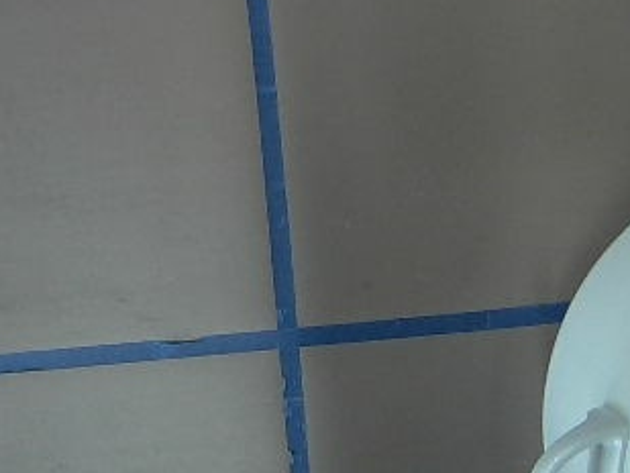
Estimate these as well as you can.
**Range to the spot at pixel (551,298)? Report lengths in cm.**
Approximately 47 cm

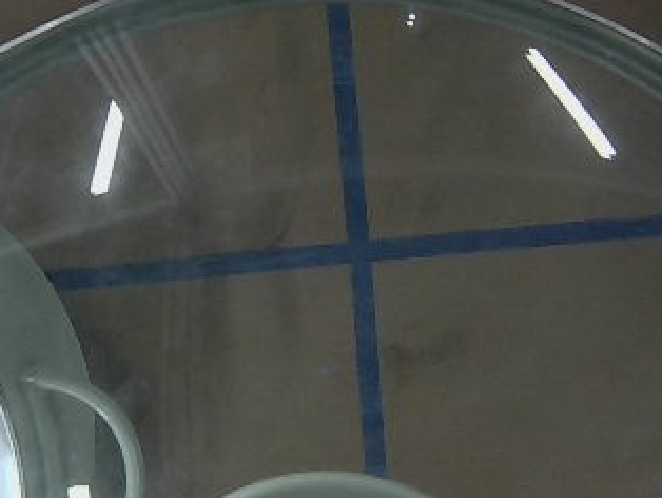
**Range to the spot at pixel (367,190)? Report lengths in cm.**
Approximately 44 cm

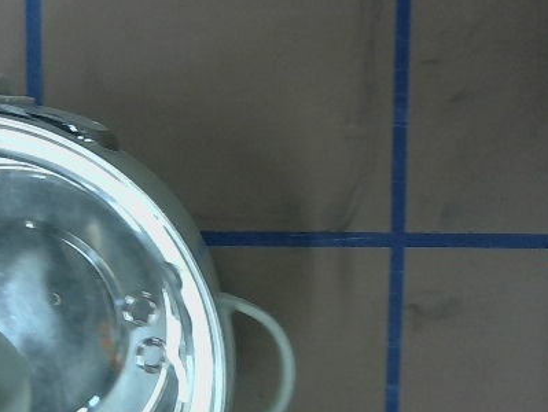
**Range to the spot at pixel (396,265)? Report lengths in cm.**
Approximately 44 cm

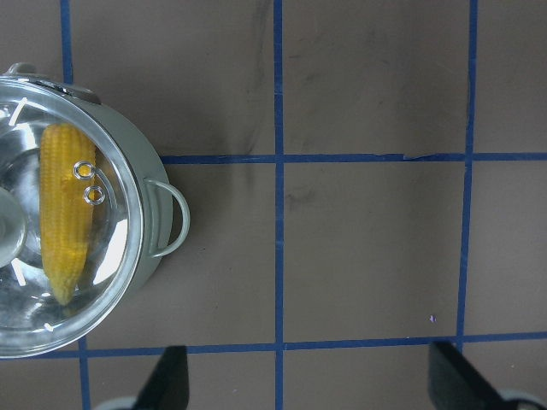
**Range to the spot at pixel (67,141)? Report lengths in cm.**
Approximately 37 cm

